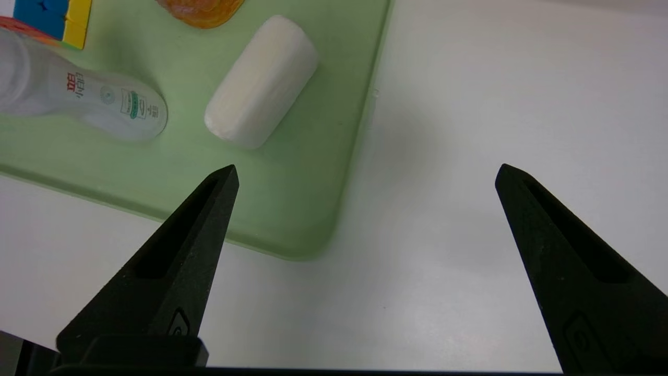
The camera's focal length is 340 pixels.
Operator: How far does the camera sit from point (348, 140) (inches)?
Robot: I'd say 10.1 in.
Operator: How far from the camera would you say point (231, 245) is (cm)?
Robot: Close to 27.4 cm.
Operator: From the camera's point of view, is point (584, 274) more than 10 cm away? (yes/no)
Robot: No.
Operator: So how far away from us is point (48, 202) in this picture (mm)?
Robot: It's roughly 301 mm from the lens.
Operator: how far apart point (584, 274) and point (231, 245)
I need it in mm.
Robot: approx 245 mm
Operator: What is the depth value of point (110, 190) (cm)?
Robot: Approximately 28.9 cm.
